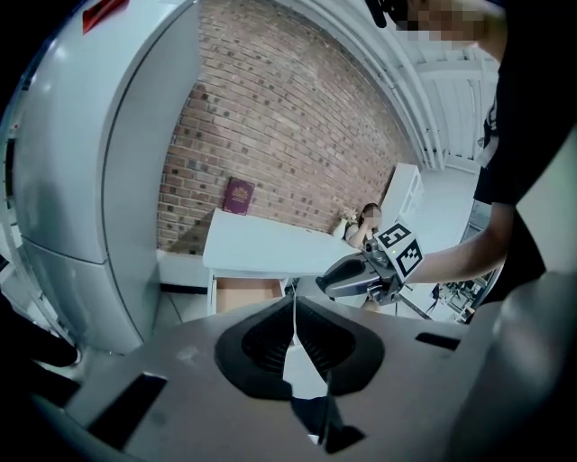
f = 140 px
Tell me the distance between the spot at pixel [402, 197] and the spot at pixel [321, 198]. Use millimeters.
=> 1063
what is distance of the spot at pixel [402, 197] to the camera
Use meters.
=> 1.320
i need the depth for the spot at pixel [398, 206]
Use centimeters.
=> 135.4
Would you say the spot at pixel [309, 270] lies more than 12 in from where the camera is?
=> Yes.
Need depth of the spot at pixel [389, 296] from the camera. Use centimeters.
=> 23.3
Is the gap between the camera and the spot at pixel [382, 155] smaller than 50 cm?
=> No.
